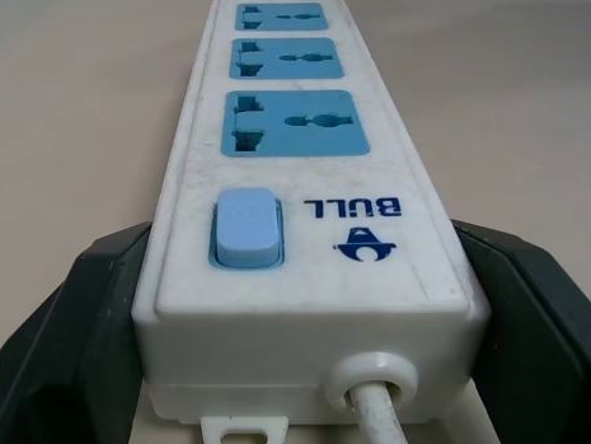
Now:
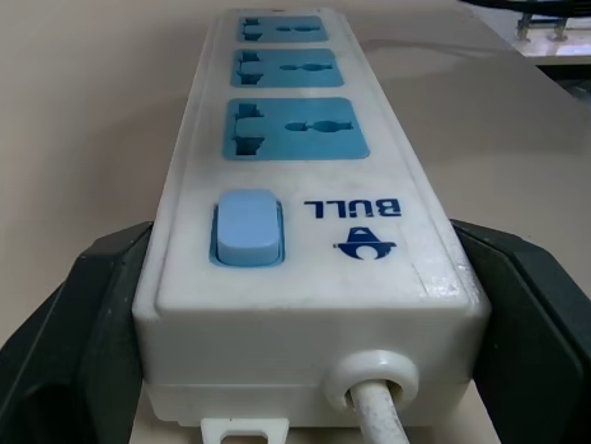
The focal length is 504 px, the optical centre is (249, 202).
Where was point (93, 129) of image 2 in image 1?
hidden
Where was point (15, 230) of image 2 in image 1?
hidden
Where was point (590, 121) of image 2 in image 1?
out of view
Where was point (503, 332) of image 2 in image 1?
on the gripper
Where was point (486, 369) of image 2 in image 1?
on the gripper
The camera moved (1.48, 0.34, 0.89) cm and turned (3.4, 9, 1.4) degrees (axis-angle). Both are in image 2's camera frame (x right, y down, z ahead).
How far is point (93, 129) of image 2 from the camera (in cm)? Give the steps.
In image 1: hidden, so can't triangulate
Estimated depth ≈ 19.7 cm
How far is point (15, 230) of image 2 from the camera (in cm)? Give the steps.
In image 1: hidden, so can't triangulate
Estimated depth ≈ 14.8 cm
